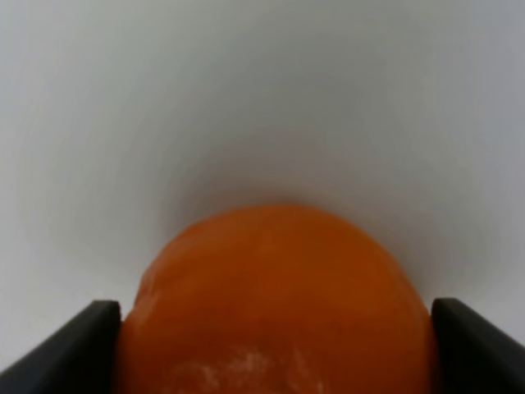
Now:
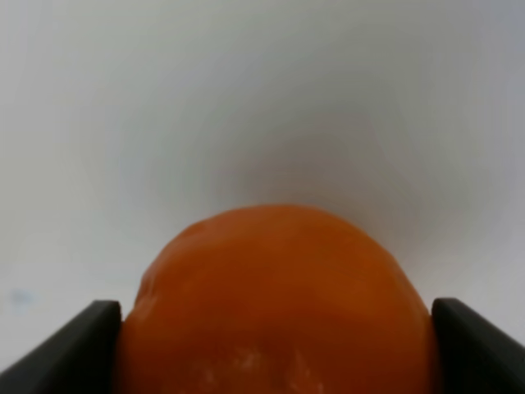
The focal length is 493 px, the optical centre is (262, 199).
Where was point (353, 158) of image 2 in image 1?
[201, 95]
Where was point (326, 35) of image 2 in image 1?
out of view
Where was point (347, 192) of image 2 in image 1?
[205, 137]
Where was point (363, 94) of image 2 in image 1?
[192, 15]
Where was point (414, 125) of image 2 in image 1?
[259, 42]
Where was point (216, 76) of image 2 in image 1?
[24, 29]
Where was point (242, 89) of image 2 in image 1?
[56, 38]
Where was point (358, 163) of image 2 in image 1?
[209, 100]
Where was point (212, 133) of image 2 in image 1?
[36, 98]
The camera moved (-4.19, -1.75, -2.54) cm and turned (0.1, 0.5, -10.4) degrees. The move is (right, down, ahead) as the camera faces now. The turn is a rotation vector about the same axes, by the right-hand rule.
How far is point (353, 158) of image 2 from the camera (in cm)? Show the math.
In image 1: (201, 95)
Lens distortion: small
Without the rotation = (201, 95) rotated by (-0.1, -0.5, 10.4) degrees = (216, 86)
Disparity in x = 216 - 353 = -137 px
Pixels from centre = 216 - 262 = -46 px
Depth = (focal length · move right - pixels from centre · move ahead) / disparity = (493 · (-4.19) - (-46) · (-2.54)) / (-137) = (-2065.67 - 116.84) / (-137) = -2182.51 / (-137) = 15.9 cm
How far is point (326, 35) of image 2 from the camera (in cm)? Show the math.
In image 1: out of view, so can't triangulate
Depth ≈ 15.3 cm
